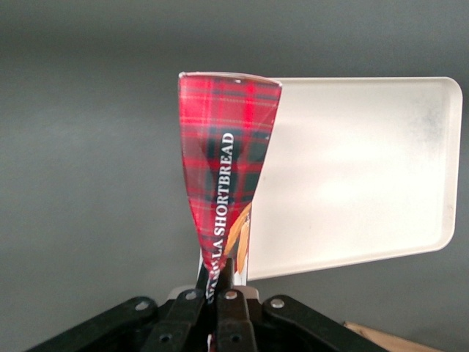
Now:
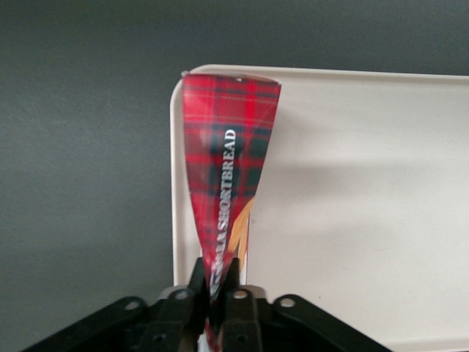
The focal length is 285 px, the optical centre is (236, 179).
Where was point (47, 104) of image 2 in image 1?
[131, 107]
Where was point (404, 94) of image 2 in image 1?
[353, 90]
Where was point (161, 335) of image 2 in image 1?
on the gripper
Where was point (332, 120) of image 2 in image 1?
[310, 109]
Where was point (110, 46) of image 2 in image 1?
[169, 68]
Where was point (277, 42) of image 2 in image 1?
[273, 61]
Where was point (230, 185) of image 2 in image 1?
moved
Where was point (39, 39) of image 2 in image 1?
[125, 66]
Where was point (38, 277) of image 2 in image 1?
[128, 222]
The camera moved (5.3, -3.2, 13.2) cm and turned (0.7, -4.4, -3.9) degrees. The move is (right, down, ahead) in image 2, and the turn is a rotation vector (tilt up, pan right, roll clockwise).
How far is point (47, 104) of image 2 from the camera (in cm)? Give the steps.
In image 1: (131, 107)
Lens distortion: small
Corrected for the turn = (131, 107) rotated by (-0.7, 4.4, 3.9) degrees = (160, 106)
Disparity in x = 160 − 47 = 113 px
Pixels from centre = 160 − 236 = -76 px
Depth = (focal length × move right − pixels from centre × move ahead) / disparity = (285 × 5.3 − (-76) × 13.2) / 113 = (1510.5 − (-1003.2)) / 113 = 2513.7 / 113 = 22.2 cm
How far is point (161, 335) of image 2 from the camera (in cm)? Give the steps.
In image 1: it moves with the camera, so can't triangulate
Estimated depth ≈ 8.6 cm
